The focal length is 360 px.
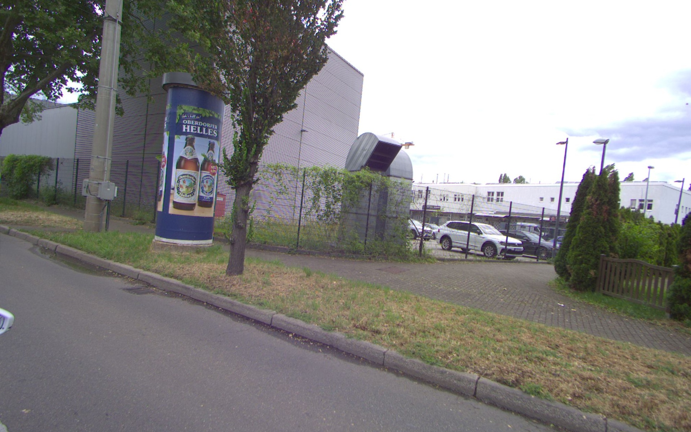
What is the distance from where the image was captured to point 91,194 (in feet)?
34.2

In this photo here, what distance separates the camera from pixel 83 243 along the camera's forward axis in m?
8.52

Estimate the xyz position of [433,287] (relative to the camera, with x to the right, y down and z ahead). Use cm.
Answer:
(206, 142, 846)

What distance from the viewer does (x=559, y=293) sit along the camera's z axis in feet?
31.7

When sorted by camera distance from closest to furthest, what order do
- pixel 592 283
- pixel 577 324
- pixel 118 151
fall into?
pixel 577 324 → pixel 592 283 → pixel 118 151

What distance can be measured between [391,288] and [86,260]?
674 cm

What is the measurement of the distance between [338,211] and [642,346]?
811 centimetres

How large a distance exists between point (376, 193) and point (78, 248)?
334 inches

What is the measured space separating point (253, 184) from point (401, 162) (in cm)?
856

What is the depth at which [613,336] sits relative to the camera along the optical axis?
586cm

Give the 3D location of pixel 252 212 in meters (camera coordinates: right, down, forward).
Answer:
(-1.79, -0.24, 6.74)

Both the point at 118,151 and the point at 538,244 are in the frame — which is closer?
the point at 538,244

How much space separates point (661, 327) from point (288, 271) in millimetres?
7493

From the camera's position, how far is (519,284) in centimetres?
1035

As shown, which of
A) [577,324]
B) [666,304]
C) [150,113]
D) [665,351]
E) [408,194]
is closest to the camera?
[665,351]

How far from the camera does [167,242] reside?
8.59 m

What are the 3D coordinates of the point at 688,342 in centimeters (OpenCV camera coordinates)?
(584, 192, 607)

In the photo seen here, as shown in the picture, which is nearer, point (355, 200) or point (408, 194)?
point (355, 200)

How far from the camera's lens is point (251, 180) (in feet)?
21.0

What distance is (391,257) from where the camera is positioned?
12.3 metres

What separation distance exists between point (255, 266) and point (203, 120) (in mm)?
3725

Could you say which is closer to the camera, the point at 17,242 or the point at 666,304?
the point at 666,304

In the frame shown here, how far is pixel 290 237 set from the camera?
42.4ft
